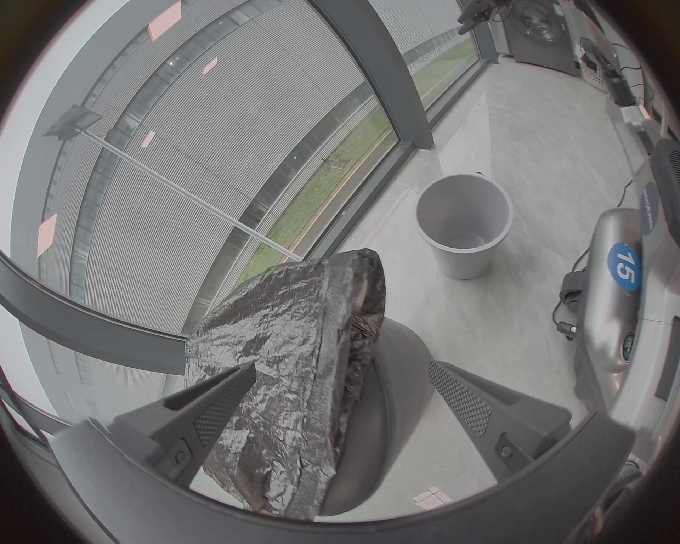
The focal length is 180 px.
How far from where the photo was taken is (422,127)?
2.122 ft

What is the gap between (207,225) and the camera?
0.541 meters

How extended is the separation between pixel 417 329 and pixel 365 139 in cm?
81.1

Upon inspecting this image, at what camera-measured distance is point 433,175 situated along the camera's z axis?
0.693 metres

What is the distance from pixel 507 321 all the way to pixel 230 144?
0.985 meters

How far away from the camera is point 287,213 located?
2.321 ft

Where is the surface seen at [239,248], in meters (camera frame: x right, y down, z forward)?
(-0.389, -0.095, 0.656)

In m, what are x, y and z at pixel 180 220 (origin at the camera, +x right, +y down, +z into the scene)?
(-0.522, -0.174, 0.475)

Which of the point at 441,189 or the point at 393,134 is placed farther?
the point at 393,134

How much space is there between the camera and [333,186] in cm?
75.9

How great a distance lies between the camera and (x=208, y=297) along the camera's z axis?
26.10 inches

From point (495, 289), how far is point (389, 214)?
0.495m

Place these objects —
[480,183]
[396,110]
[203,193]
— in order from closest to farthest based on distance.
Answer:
[480,183]
[203,193]
[396,110]

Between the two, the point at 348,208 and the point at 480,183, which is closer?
the point at 480,183

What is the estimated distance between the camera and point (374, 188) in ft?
2.586

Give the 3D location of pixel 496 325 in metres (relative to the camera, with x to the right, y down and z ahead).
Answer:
(0.442, 0.147, 0.410)

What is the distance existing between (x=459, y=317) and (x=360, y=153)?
30.30 inches

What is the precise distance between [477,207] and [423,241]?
0.233m

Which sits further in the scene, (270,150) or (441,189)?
(270,150)

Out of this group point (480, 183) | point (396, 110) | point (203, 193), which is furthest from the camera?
point (396, 110)

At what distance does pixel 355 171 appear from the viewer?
30.70 inches

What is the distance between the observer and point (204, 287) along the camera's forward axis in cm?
63.4

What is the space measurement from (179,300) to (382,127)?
1171mm
